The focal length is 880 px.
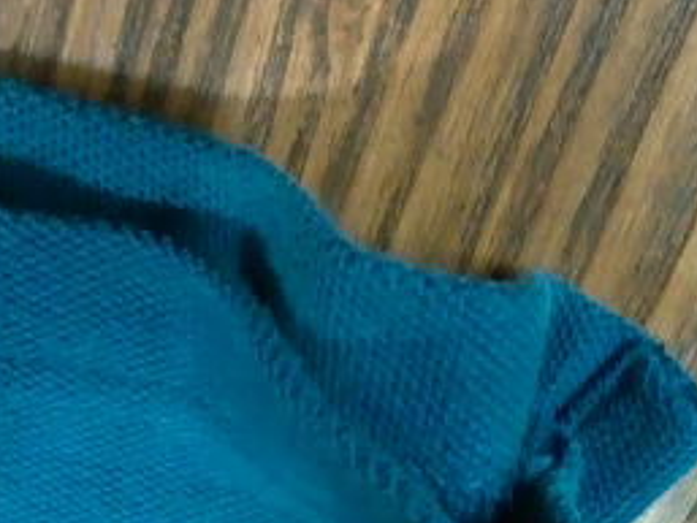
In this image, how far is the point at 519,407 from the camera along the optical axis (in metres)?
0.084

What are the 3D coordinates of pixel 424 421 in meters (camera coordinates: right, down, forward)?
(0.008, 0.016, 0.086)

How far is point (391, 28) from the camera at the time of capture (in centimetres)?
7.9

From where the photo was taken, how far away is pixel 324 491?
0.090 metres

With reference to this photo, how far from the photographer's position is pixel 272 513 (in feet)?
0.313

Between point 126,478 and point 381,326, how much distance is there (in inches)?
1.31

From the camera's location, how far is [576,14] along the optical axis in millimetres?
75

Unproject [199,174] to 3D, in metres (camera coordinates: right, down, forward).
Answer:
(-0.013, -0.008, 0.085)

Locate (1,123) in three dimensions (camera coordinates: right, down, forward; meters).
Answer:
(-0.030, -0.012, 0.087)

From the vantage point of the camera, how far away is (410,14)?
0.078 m

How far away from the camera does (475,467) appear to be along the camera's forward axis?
85 mm

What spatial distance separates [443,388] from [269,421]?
1.7 cm

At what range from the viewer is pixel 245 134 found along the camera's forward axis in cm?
8.5

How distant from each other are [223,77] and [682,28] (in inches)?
1.62

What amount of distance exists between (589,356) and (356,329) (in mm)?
23

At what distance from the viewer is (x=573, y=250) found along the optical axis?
0.268ft
